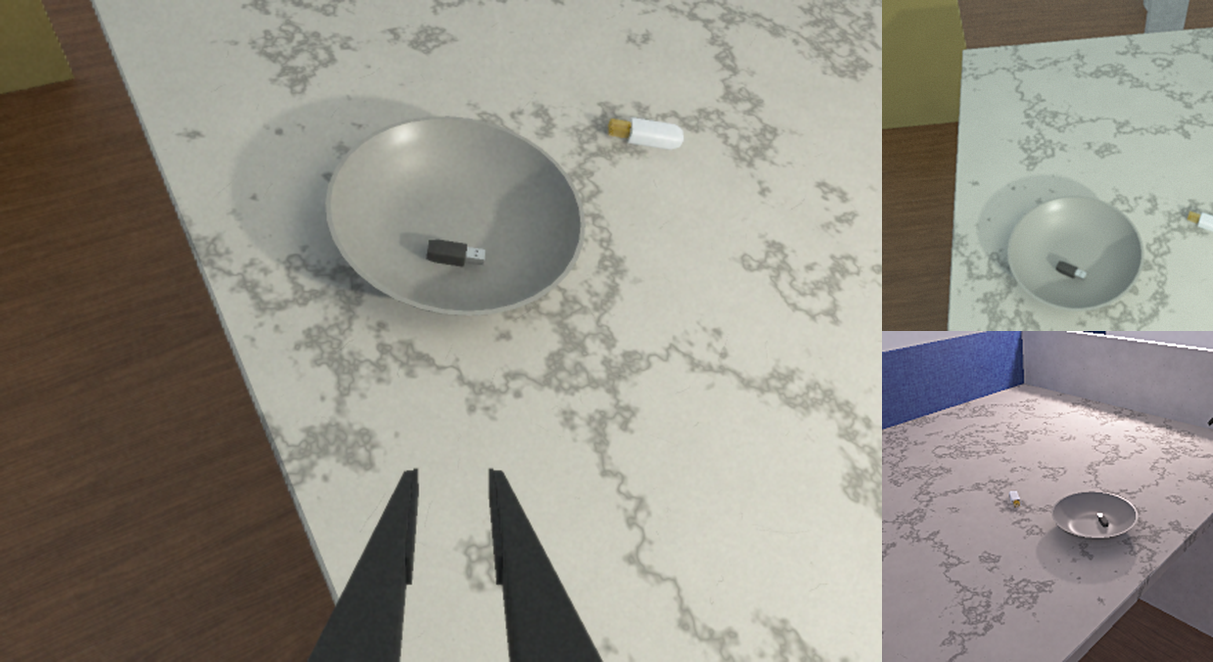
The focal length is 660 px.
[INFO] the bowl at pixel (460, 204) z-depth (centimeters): 44.4
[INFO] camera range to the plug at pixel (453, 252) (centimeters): 40.8
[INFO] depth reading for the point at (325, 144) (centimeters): 46.6
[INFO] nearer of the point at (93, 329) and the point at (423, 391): point at (423, 391)
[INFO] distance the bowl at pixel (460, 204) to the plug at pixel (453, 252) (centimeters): 5.1
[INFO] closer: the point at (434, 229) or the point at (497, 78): point at (434, 229)
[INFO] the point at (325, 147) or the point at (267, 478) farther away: point at (267, 478)
